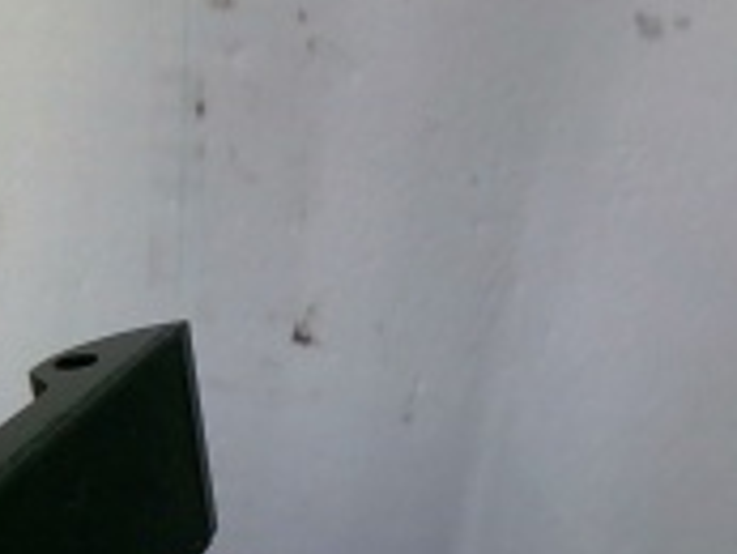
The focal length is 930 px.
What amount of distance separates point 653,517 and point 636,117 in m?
0.133

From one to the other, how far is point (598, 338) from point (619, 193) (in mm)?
47

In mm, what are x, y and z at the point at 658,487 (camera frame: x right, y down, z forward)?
(96, 70, 294)

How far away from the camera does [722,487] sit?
0.291 metres

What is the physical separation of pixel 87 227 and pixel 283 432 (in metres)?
0.088

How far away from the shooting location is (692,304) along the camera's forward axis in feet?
0.923

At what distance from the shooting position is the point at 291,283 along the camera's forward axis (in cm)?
30.3

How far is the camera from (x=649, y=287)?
283 mm

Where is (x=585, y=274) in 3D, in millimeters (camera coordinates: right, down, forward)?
(69, -1, 286)

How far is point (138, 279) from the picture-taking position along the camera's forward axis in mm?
312

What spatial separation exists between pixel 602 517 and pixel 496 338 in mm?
72

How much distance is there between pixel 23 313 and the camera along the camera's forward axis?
321mm

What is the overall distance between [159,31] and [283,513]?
0.512ft

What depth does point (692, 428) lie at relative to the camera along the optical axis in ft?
0.947

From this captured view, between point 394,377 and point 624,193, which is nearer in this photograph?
point 624,193

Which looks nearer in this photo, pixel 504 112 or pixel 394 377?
pixel 504 112

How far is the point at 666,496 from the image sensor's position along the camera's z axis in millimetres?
294

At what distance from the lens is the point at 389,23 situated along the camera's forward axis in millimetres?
283

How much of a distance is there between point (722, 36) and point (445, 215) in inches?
3.92

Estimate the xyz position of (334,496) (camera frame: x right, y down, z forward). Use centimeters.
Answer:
(-1.0, 7.4, 31.4)

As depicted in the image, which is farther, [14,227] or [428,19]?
[14,227]
